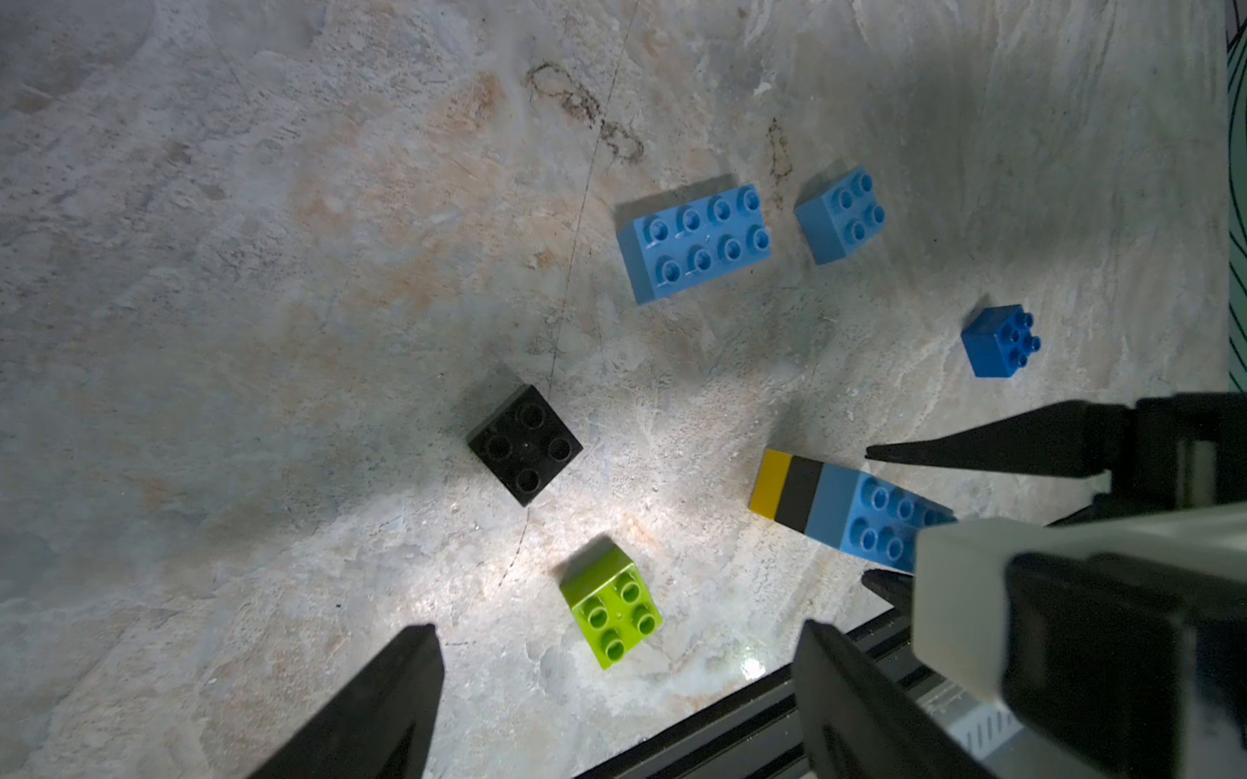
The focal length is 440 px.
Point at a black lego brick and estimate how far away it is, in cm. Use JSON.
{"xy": [807, 469], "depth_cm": 20.5}
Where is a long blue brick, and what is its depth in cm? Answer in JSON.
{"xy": [703, 239], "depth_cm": 18.9}
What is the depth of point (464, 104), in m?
0.171
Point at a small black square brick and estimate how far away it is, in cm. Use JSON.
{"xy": [521, 442], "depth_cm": 16.5}
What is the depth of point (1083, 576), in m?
0.081
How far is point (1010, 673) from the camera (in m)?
0.088
